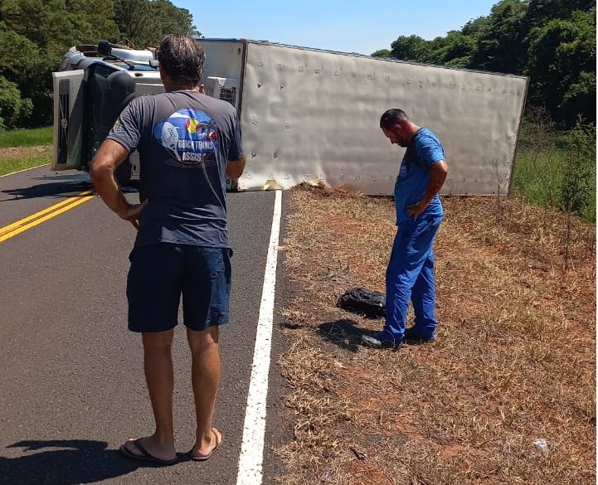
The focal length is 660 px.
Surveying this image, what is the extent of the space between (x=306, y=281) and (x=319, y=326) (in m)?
1.39

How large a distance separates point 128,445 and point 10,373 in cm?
153

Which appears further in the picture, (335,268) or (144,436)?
(335,268)

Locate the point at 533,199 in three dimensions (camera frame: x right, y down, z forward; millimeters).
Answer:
(5502, -1011, 15586)

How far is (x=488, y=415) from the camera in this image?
438 cm

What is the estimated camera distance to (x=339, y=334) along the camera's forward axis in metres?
5.53

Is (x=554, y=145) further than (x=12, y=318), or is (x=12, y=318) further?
(x=554, y=145)

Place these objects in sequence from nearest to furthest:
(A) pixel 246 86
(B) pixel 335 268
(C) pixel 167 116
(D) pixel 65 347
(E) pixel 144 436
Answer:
(C) pixel 167 116 < (E) pixel 144 436 < (D) pixel 65 347 < (B) pixel 335 268 < (A) pixel 246 86

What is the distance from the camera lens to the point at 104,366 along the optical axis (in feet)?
15.6

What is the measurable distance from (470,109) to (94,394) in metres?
13.6

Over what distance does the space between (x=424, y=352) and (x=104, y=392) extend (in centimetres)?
251

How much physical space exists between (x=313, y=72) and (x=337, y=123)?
4.15 feet

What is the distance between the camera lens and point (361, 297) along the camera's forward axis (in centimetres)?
620

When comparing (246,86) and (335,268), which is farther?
(246,86)

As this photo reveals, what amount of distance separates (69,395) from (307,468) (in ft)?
5.64

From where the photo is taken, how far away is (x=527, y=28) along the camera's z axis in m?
58.3

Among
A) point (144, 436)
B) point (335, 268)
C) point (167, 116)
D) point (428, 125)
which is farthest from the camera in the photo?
point (428, 125)

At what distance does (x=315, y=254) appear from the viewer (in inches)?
328

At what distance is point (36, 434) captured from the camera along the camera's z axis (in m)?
3.74

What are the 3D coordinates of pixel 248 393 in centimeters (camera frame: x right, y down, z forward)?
(-33, 98, 434)

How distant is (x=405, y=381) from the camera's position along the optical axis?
4.70 meters

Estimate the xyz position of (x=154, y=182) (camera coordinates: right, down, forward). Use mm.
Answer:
(-681, -282, 3139)

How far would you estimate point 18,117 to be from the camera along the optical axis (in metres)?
43.8
